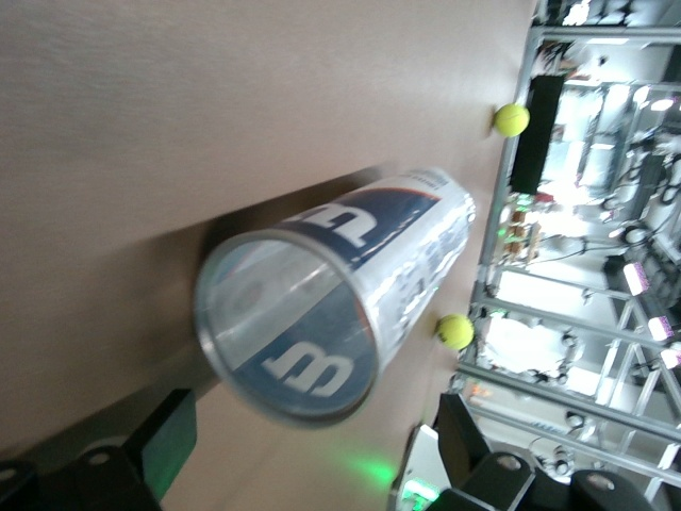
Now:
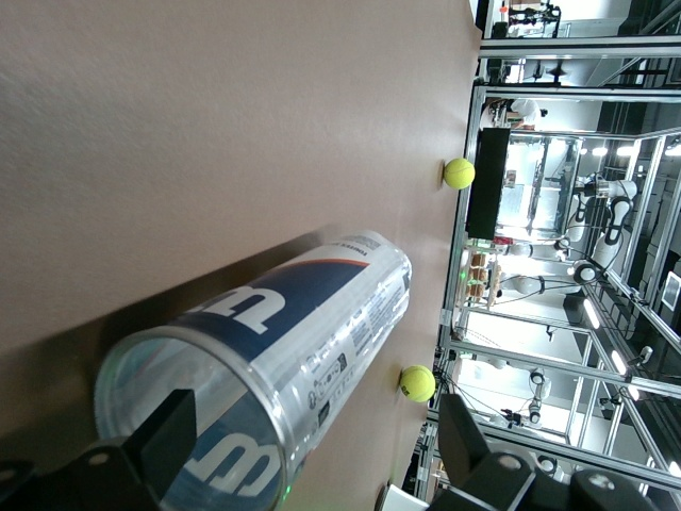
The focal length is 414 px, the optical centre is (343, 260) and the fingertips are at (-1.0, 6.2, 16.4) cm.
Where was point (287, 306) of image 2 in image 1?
[379, 225]
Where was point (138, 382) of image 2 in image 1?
[232, 282]
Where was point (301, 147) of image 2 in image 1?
[365, 86]
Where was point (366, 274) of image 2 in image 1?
[439, 207]
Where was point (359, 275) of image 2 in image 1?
[433, 207]
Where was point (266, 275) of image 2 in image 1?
[343, 198]
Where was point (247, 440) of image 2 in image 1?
[316, 349]
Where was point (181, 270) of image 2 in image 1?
[262, 190]
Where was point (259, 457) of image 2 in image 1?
[327, 365]
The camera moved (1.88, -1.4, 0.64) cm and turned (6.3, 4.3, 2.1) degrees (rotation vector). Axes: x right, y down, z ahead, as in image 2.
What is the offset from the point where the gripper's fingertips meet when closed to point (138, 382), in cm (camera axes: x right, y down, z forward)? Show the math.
In image 1: (232, 282)
Lens distortion: small
Without the rotation = (232, 282) rotated by (-6.3, -4.3, -2.1) degrees = (198, 334)
Shift in x = 198 − 138 = 60 px
Pixels from centre = 198 − 343 = -145 px
Depth = (focal length × move right − pixels from centre × move ahead) / shift = (414 × 1.88 − (-145) × 0.64) / 60 = (778.32 − (-92.8)) / 60 = 871.12 / 60 = 14.5 cm
Right of the camera = (x − centre x) × depth / focal length = (138 − 343) × 14.5 / 414 = -7.2 cm
Down from the camera = (y − centre y) × depth / focal length = (382 − 260) × 14.5 / 414 = 4.3 cm
Offset = (right, down, depth) − fingertips = (-7.2, 4.3, 14.5) − (-1.0, 6.2, 16.4) = (-6.2, -1.9, -1.9) cm
Between the fingers? no
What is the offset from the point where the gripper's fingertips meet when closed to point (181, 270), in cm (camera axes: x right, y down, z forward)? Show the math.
In image 1: (262, 190)
Lens distortion: small
Without the rotation = (262, 190) rotated by (-6.3, -4.3, -2.1) degrees = (229, 239)
Shift in x = 229 − 181 = 48 px
Pixels from centre = 229 − 343 = -114 px
Depth = (focal length × move right − pixels from centre × move ahead) / shift = (414 × 1.88 − (-114) × 0.64) / 48 = (778.32 − (-72.96)) / 48 = 851.28 / 48 = 17.7 cm
Right of the camera = (x − centre x) × depth / focal length = (181 − 343) × 17.7 / 414 = -6.9 cm
Down from the camera = (y − centre y) × depth / focal length = (270 − 260) × 17.7 / 414 = 0.4 cm
Offset = (right, down, depth) − fingertips = (-6.9, 0.4, 17.7) − (-1.0, 6.2, 16.4) = (-5.9, -5.8, 1.3) cm
Between the fingers? no
